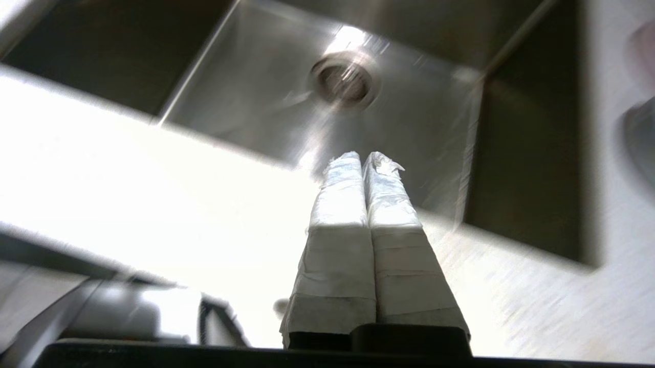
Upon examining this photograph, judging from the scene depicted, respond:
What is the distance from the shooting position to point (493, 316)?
0.22 meters

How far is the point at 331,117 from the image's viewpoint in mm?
528

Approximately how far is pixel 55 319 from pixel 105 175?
67.2 centimetres

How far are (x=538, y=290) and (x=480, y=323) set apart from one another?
2.04 inches

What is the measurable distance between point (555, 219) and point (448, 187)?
0.20 meters

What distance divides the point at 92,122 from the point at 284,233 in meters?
0.16

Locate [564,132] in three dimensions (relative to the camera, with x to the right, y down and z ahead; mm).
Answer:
(242, -55, 335)

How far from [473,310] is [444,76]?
19.03 inches

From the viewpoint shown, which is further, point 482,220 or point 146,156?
point 482,220

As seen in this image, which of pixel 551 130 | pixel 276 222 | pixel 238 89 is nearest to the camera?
pixel 276 222

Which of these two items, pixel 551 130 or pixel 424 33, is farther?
pixel 424 33

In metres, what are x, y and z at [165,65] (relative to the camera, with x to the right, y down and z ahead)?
(-0.226, -0.167, 0.452)

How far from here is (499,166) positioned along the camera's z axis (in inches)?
17.41

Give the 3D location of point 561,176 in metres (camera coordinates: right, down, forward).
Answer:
(0.226, -0.009, 0.317)

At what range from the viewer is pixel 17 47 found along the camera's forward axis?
26.1cm

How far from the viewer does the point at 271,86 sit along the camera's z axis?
0.53 metres

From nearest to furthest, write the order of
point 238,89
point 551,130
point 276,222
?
point 276,222 < point 551,130 < point 238,89

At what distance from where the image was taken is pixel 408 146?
523 millimetres

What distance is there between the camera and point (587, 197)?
0.903ft

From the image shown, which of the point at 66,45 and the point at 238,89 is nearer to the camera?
the point at 66,45

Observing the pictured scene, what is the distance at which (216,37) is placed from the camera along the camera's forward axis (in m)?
0.55

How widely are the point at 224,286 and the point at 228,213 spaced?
0.05 metres

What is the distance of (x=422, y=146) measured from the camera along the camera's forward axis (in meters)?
0.53
